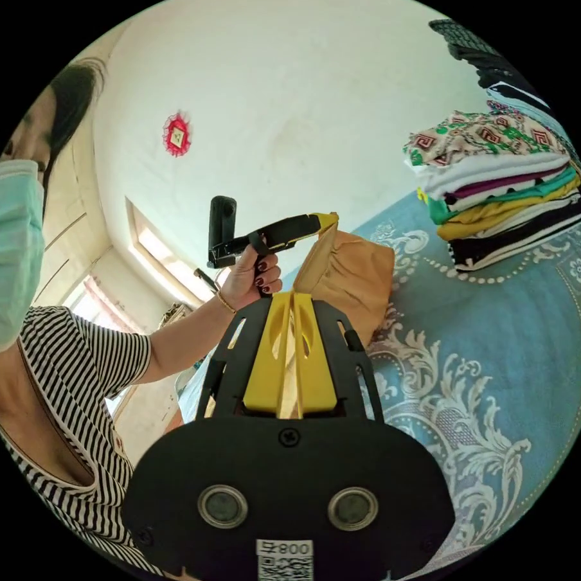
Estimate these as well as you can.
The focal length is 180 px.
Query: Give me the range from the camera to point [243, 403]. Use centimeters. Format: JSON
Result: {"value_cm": 6}
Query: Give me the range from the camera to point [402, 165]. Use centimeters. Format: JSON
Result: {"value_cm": 62}
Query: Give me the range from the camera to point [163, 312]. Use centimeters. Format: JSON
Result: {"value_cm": 349}
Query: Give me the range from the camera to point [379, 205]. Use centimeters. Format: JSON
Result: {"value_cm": 79}
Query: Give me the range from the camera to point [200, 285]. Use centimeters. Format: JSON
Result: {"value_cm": 257}
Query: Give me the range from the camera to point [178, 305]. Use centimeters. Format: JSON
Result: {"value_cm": 314}
